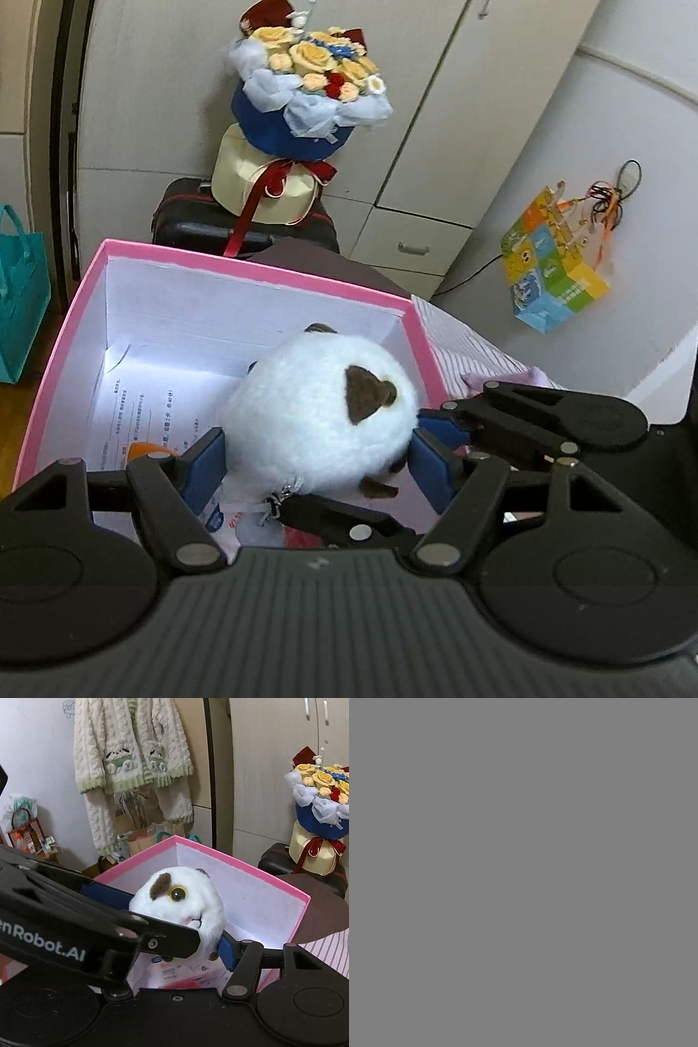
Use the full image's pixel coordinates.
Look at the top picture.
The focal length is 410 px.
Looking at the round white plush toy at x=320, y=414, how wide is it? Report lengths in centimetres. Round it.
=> about 7 cm
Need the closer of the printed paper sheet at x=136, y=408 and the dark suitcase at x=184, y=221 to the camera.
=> the printed paper sheet
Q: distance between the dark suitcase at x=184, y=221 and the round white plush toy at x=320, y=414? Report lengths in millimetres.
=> about 638 mm
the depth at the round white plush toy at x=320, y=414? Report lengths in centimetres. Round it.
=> about 13 cm
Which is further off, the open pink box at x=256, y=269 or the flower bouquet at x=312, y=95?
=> the flower bouquet
